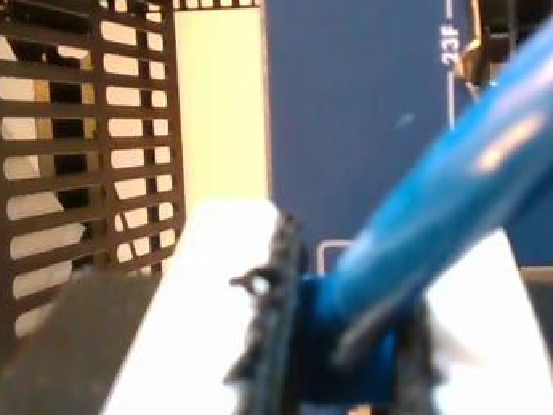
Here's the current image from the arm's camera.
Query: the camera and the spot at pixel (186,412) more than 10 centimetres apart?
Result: No
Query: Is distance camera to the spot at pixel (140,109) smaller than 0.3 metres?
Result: No
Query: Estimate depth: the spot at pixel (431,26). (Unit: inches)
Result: 4.7 inches
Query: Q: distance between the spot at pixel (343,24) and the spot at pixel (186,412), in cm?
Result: 6.3 centimetres
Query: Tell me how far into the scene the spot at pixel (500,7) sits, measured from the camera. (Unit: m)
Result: 0.118 metres
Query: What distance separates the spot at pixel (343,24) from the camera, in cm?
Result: 12.2 centimetres
